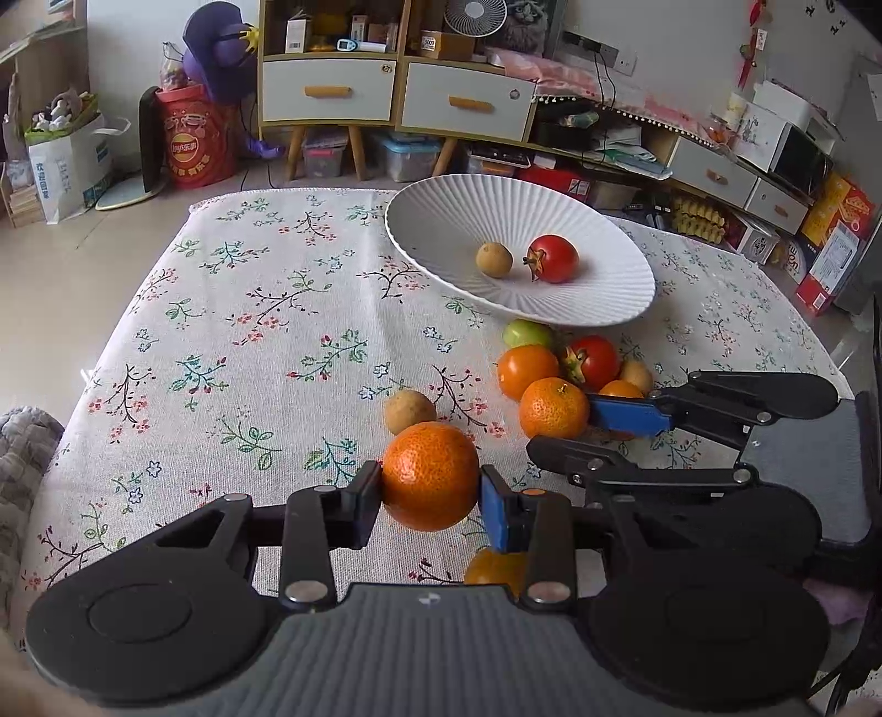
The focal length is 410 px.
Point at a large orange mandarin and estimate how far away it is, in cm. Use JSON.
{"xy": [430, 475], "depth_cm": 13.6}
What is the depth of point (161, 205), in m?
0.960
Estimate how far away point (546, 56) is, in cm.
101.7
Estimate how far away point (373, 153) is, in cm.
112.6
